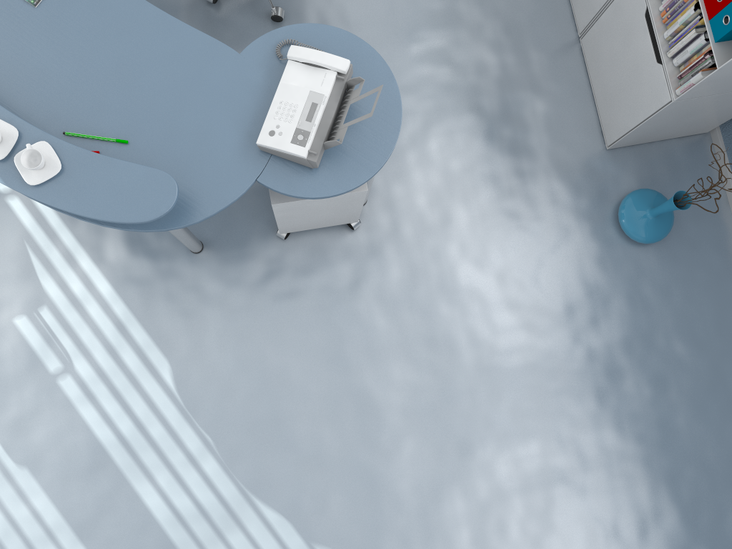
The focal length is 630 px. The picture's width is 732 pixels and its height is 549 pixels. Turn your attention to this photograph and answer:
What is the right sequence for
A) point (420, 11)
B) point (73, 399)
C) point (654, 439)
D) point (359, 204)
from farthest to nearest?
point (420, 11)
point (654, 439)
point (73, 399)
point (359, 204)

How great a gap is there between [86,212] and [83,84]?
494mm

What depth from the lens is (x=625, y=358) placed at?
291cm

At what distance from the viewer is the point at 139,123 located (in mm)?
2101

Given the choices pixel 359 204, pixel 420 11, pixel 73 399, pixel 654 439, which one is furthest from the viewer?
pixel 420 11

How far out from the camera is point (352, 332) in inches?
111

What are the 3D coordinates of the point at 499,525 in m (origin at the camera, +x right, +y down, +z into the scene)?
(0.58, 1.09, 2.76)

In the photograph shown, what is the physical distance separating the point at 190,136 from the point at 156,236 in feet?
2.74

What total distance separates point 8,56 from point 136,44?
16.3 inches

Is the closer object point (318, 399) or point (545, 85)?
point (318, 399)

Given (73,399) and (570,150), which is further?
(570,150)

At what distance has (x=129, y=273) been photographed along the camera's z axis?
9.12 ft

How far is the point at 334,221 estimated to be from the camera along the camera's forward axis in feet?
8.91

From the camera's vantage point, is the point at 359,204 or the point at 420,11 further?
the point at 420,11

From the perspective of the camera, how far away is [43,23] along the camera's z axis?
2119mm

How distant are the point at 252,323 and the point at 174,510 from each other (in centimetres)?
84

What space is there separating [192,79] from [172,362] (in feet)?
4.03

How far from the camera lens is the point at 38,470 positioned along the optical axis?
2644 millimetres

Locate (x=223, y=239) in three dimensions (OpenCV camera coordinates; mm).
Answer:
(-637, -158, 2833)

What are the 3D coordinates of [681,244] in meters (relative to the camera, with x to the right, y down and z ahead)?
(1.49, -0.14, 3.00)

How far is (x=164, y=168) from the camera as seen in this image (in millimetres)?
2088

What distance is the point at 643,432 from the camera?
2866mm

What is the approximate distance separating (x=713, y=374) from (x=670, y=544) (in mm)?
783
